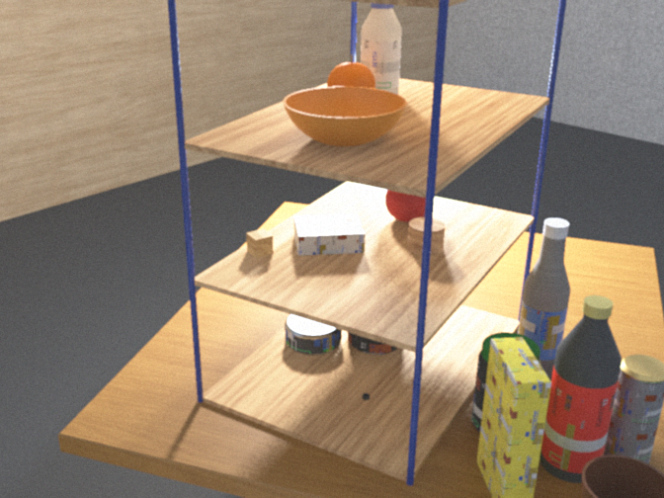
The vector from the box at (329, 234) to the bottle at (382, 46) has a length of twenty-six centimetres.
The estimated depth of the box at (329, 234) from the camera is one hundred two centimetres.
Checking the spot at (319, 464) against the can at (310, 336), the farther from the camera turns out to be the can at (310, 336).
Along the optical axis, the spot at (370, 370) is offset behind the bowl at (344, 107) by fifteen centimetres.
